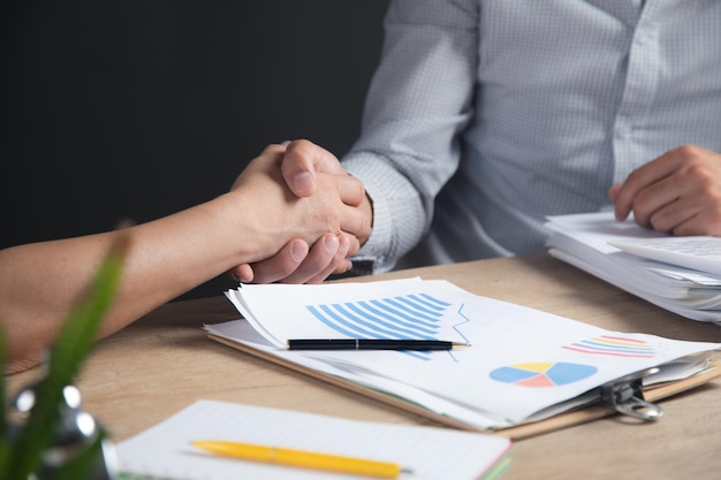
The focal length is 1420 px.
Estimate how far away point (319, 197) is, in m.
1.350
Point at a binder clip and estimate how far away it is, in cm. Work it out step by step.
Pixel: (631, 396)
Endpoints: (606, 383), (662, 413)
Size in the image = √((662 − 606)² + (413 − 383)²) = 64 px
True size ≈ 4.6 cm
Depth = focal length × true size ÷ size in the image = 1420 × 4.6 ÷ 64 = 102.1 cm
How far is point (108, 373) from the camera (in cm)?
108.4
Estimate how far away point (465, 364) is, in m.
1.066
